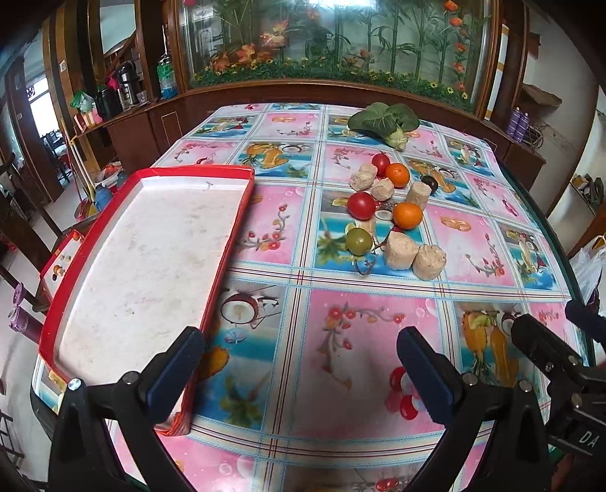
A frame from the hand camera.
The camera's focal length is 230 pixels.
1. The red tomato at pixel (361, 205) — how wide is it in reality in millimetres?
Somewhere near 32 mm.
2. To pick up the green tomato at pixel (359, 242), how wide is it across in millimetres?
I'd say 27 mm.
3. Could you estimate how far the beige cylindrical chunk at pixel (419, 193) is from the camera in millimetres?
Estimated at 245 mm.
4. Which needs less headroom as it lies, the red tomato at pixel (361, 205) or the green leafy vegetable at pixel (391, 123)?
The red tomato is less tall.
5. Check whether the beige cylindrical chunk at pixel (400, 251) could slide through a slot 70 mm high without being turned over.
yes
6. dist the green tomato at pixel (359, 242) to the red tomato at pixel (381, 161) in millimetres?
Straight line: 162 mm.
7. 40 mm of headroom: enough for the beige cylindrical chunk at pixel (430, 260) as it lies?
yes
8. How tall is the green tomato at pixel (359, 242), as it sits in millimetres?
I'd say 22 mm.
